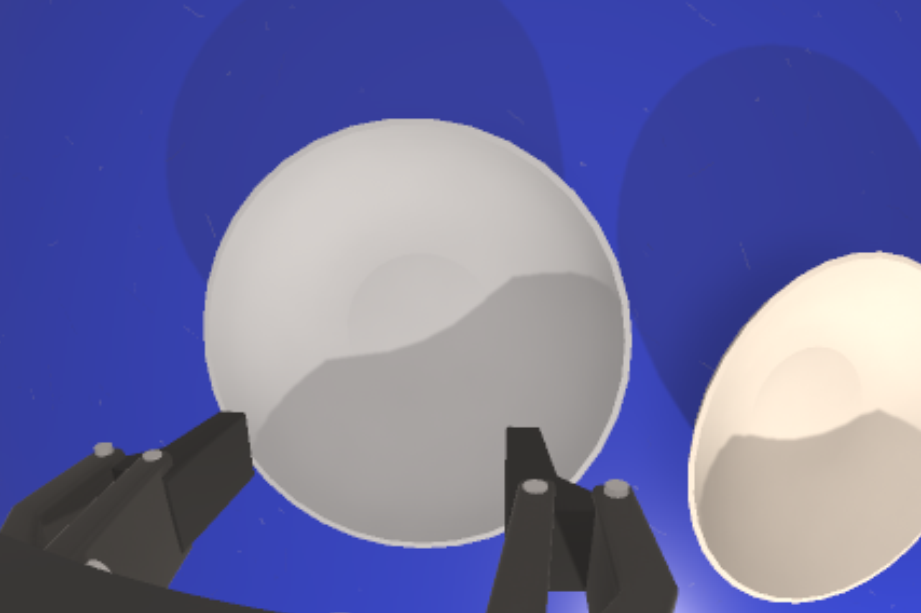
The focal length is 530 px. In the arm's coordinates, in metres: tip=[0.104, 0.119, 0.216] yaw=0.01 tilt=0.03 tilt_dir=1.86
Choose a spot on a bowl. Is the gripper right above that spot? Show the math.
Bowl: pixel (415, 327)
Where the gripper would land: (438, 347)
Gap right in the image ≈ -0.012 m
Gap up in the image ≈ 0.010 m
Image right, in the arm's axes = (cos(yaw), sin(yaw)) = (cos(0.01), sin(0.01)) = (1.000, 0.010)
Image up, in the arm's axes = (-sin(yaw), cos(yaw)) = (-0.010, 1.000)
Move = gap right × image right + gap up × image up = -0.012 × (1.000, 0.010) + 0.010 × (-0.010, 1.000) = (-0.012, 0.010) m
Target = tip + move = (0.104, 0.119) + (-0.012, 0.010) = (0.092, 0.129) m
Distance to move = √((-0.012)² + 0.010²) = 0.016 m
Lined up (within 0.02 m)? 0.016 < 0.02, so yes
